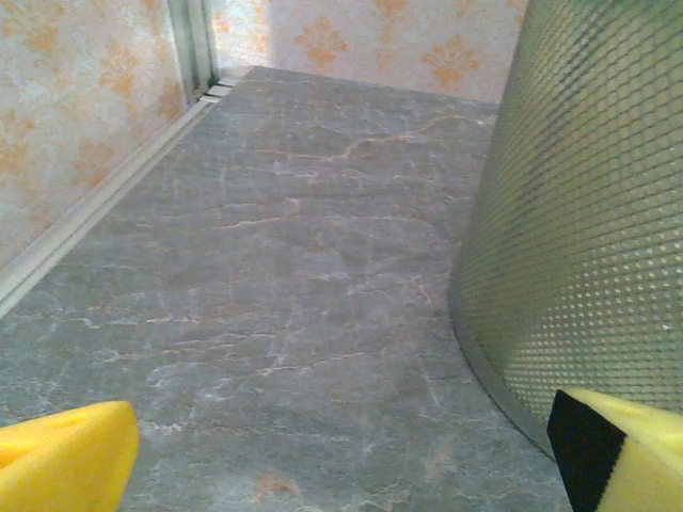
The camera is separated from pixel (24, 241) by 32.5 cm.
The camera is separated from pixel (359, 104) by 44.1 cm.
The camera is separated from pixel (145, 449) by 18.5 cm.
The camera is separated from pixel (161, 382) by 20.8 cm.
The camera is separated from pixel (126, 41) by 39.0 cm.
